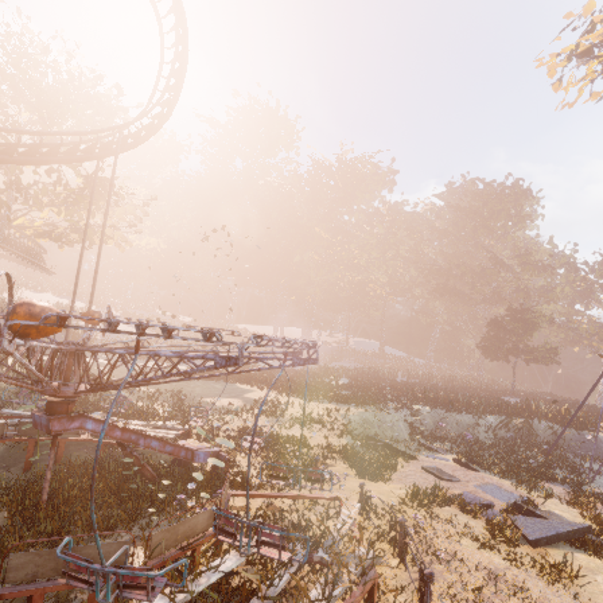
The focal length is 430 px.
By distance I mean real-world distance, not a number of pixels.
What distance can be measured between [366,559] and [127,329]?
44016mm

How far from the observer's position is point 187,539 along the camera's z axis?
692 cm

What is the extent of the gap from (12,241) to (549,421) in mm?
37457

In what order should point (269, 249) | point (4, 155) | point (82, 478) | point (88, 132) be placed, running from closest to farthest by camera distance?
point (82, 478) → point (4, 155) → point (88, 132) → point (269, 249)

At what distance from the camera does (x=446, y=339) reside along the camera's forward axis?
68376 millimetres

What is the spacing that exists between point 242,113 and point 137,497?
7106 cm

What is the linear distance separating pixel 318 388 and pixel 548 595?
740 inches

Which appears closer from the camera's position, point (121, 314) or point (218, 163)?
point (121, 314)

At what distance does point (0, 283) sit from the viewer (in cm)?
4507

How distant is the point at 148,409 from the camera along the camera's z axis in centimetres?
1704

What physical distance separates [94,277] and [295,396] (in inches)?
503

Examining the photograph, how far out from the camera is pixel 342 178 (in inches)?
2845

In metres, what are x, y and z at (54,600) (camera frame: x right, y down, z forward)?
(-3.79, 4.53, 6.56)

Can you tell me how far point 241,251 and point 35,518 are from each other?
6219cm

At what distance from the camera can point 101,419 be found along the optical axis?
8.89m

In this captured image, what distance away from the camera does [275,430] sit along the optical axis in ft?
61.5

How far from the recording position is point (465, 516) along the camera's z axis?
40.6 ft

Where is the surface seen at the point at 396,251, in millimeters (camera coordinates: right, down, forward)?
(15013, -8471, 71140)

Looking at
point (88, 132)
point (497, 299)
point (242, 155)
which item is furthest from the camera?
point (242, 155)

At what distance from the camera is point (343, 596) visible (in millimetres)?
7535

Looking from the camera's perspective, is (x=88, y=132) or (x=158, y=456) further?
(x=88, y=132)

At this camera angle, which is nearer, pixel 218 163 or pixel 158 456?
pixel 158 456

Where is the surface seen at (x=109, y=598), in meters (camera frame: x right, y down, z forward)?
(-1.94, 2.94, 4.35)
